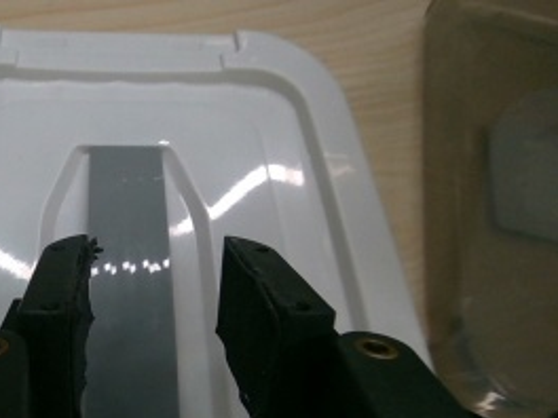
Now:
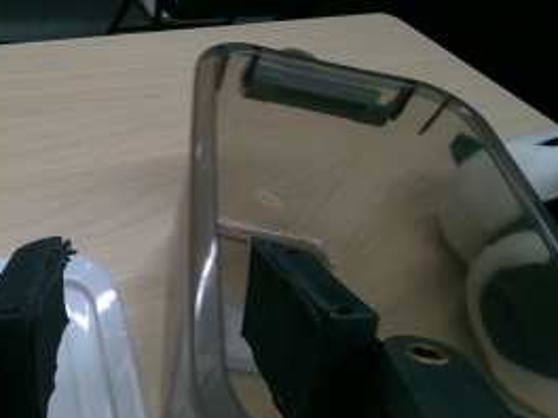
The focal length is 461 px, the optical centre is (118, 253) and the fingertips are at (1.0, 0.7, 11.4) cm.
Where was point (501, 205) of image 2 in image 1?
out of view
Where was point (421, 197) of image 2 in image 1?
out of view
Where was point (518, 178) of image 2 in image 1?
out of view
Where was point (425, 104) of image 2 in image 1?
out of view
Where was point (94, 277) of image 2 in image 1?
[305, 73]
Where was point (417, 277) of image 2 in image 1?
out of view
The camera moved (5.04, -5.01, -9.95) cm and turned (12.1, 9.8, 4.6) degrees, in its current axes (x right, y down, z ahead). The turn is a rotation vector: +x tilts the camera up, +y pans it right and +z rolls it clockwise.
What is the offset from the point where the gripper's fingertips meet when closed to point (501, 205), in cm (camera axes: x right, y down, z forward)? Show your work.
Same point in image 1: out of view, so can't triangulate
Estimated depth ≈ 22.9 cm
Right of the camera ≈ 19.3 cm
Down from the camera ≈ -2.4 cm
Offset = (right, down, depth) − fingertips = (19.3, -2.4, 22.9) − (1.0, 0.7, 11.4) = (18.3, -3.1, 11.5) cm
Is that point where the fingertips would close? no
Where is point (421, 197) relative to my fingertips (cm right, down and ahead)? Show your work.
Same point in image 1: out of view, so can't triangulate
Estimated depth ≈ 28.0 cm
Right of the camera ≈ 18.6 cm
Down from the camera ≈ -3.5 cm
Offset = (right, down, depth) − fingertips = (18.6, -3.5, 28.0) − (1.0, 0.7, 11.4) = (17.6, -4.2, 16.6) cm
Is that point where the fingertips would close? no
